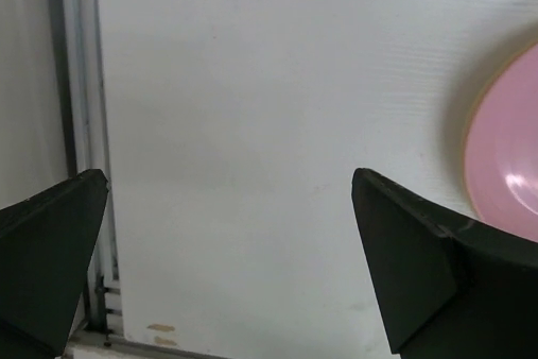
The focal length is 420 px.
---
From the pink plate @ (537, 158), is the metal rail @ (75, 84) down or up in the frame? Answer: Up
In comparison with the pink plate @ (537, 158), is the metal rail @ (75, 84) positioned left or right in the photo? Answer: Left
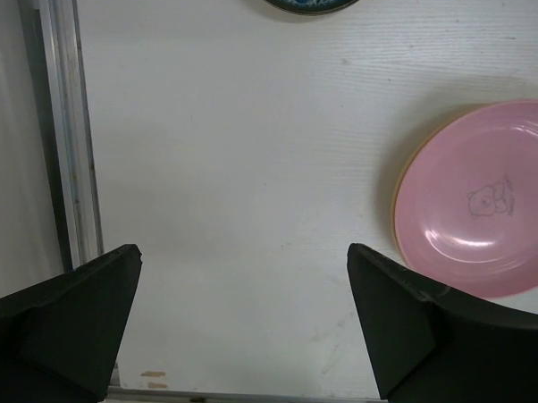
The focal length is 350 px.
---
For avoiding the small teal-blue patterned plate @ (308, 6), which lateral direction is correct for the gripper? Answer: Left
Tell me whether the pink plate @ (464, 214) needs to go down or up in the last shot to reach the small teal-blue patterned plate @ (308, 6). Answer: Up
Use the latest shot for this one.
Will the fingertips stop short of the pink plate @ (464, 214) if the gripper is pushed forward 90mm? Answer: Yep
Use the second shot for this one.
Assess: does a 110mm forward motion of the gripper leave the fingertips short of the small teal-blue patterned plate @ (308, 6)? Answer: Yep
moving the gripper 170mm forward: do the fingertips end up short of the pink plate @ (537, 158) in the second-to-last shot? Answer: Nope
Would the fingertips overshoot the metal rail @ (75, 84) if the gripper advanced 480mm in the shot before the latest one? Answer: Yep
